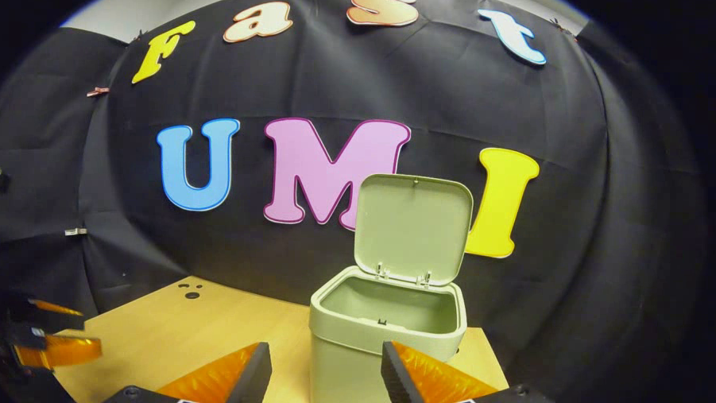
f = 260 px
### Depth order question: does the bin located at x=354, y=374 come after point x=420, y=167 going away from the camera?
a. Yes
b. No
b. No

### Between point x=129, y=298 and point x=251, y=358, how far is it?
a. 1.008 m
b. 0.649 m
a. 1.008 m

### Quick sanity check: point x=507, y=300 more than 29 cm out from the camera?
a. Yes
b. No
a. Yes

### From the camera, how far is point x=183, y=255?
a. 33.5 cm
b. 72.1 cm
b. 72.1 cm

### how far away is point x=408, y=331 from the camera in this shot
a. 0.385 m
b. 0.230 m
b. 0.230 m

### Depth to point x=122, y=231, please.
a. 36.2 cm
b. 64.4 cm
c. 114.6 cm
b. 64.4 cm

